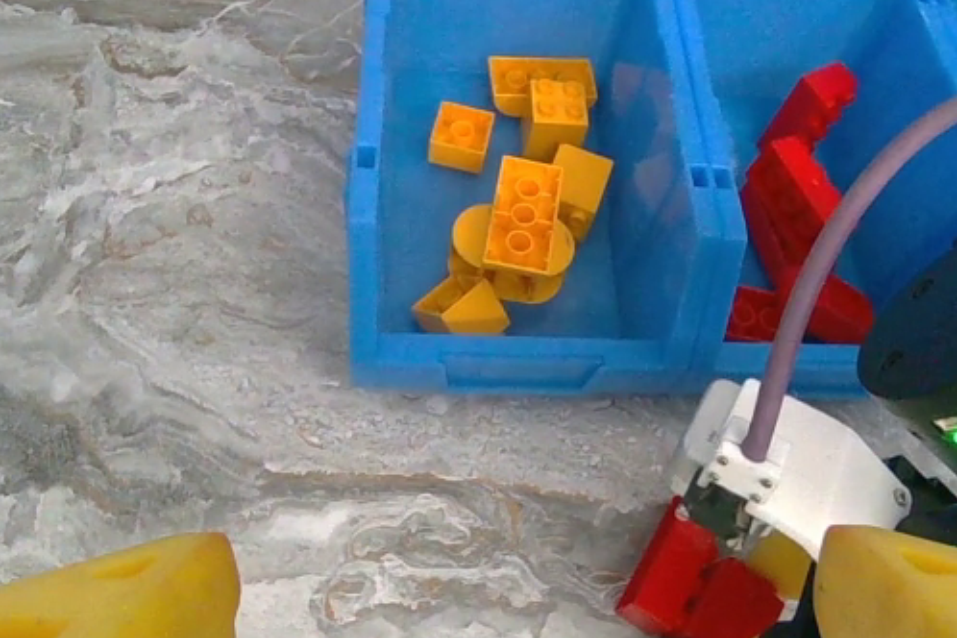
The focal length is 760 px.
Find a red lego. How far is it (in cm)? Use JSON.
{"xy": [821, 95], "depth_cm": 42.8}
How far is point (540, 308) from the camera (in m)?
0.409
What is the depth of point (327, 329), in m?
0.388
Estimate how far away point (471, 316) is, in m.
0.369
